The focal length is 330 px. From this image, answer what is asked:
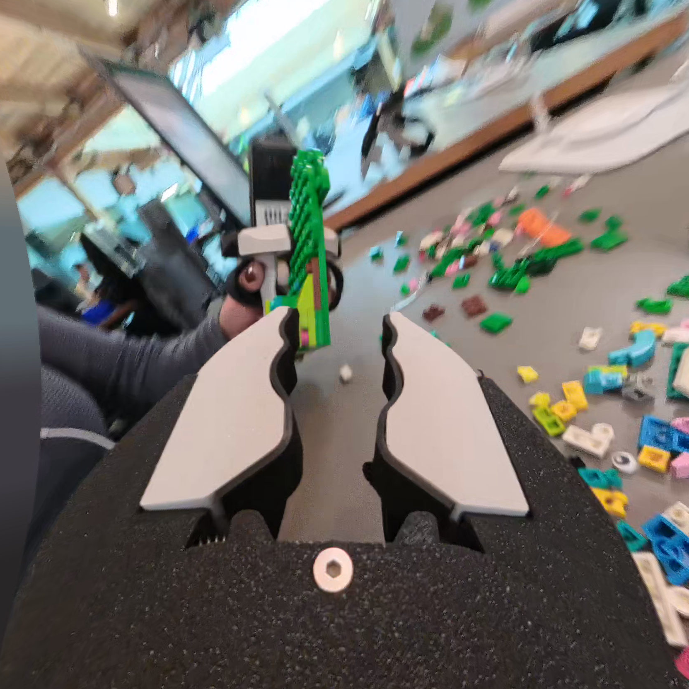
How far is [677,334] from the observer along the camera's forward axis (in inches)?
6.91

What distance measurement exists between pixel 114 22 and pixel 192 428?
6832 millimetres

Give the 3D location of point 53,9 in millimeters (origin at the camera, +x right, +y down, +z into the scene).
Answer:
(-3291, -3782, 3614)

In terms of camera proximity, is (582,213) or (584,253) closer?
(584,253)

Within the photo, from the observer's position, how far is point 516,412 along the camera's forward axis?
3.29 inches

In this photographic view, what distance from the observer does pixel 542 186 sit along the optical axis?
1.297ft

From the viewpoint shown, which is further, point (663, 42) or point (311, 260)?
point (663, 42)

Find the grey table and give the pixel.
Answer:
[369, 437]

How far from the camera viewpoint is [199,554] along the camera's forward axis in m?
0.050

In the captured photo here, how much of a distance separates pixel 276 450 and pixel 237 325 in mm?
259

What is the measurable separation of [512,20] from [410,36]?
14.3 cm

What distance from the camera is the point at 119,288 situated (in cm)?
211.6

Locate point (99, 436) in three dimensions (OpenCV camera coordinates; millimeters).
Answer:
(-235, 87, 314)

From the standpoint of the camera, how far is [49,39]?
3.568 m

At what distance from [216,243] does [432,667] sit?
15.372ft

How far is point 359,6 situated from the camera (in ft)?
15.416

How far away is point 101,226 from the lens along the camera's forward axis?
71.41 inches

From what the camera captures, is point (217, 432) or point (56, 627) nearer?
point (56, 627)
